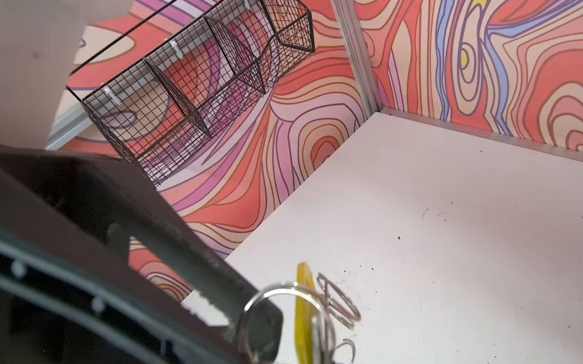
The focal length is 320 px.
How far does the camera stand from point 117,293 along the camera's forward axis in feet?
0.208

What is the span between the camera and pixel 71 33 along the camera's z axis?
95mm

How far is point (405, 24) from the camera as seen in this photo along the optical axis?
0.670 m

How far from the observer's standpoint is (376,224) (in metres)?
0.594

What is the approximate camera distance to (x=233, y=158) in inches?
28.63

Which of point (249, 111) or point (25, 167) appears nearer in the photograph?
point (25, 167)

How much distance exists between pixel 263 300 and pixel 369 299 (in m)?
0.452

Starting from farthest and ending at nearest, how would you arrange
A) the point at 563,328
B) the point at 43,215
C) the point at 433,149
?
the point at 433,149
the point at 563,328
the point at 43,215

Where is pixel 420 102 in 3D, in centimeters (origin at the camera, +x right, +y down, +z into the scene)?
(31.5, -17.9, 76.0)

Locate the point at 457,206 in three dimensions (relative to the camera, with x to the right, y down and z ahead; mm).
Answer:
(297, 41, 538)

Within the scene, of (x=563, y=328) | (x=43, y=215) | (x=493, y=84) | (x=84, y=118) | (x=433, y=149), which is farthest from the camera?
(x=433, y=149)

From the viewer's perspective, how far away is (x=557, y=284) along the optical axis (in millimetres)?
386

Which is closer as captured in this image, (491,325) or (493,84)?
(491,325)

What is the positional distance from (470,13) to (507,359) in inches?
20.43

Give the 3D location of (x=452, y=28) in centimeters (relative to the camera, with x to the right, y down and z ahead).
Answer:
(30.4, -26.9, 59.0)

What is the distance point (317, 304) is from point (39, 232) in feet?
0.219

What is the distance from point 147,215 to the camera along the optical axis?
0.320 ft

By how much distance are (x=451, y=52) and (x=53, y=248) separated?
0.710m

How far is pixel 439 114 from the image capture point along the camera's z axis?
0.732 m

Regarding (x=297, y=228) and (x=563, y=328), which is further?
(x=297, y=228)

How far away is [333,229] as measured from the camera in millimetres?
637

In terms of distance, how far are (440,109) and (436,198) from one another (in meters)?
0.251
